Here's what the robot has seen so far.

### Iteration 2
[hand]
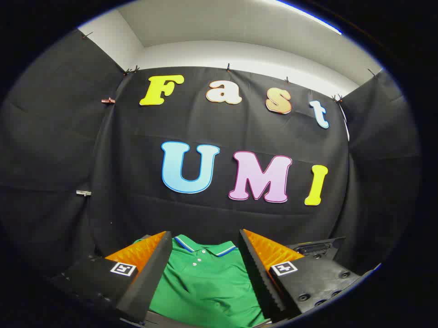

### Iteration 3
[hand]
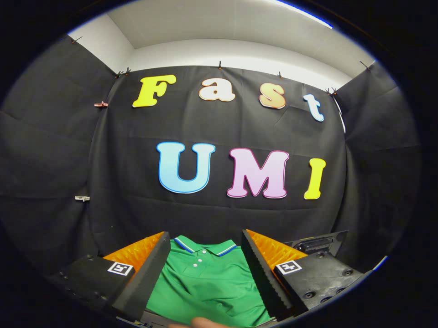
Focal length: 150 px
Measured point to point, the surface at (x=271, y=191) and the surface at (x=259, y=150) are 0.280 m apart.
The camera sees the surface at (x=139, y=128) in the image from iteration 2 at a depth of 0.818 m.
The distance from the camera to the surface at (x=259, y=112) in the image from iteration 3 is 0.877 m.
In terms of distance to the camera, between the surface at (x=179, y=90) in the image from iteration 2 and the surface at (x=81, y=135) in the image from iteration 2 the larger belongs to the surface at (x=179, y=90) in the image from iteration 2.
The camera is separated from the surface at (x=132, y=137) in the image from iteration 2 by 0.808 m.
